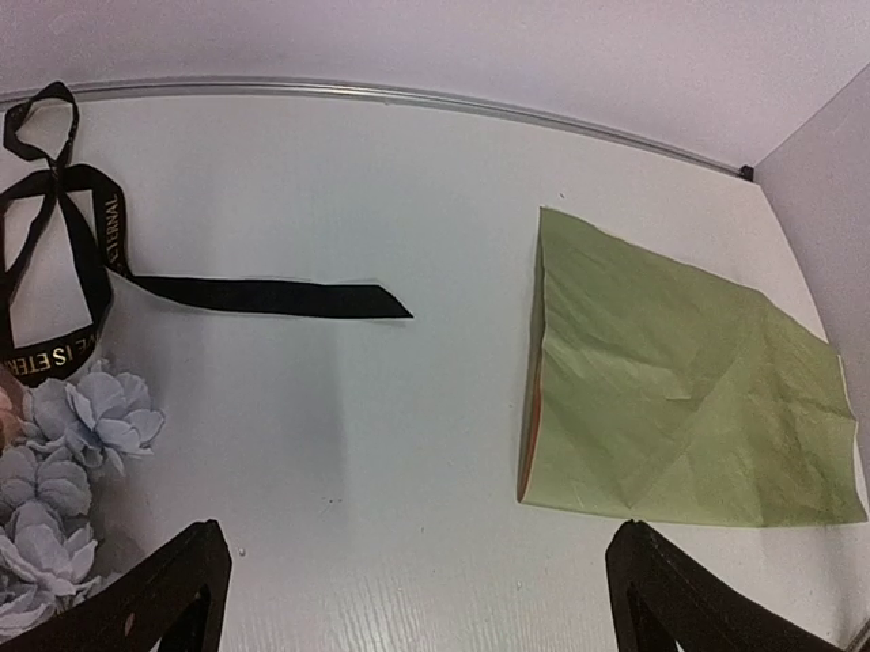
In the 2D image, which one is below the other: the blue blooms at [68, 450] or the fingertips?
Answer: the fingertips
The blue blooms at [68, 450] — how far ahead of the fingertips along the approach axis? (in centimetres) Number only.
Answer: 7.9
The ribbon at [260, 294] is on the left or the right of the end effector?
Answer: left
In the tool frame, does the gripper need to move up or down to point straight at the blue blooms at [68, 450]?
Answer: down
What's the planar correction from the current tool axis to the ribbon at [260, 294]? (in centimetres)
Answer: left by 11.1 and down by 2.7
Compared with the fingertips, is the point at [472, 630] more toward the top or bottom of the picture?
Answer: bottom
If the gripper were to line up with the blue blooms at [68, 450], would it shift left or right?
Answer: left
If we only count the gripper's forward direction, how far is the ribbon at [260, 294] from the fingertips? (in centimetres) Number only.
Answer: 21.4
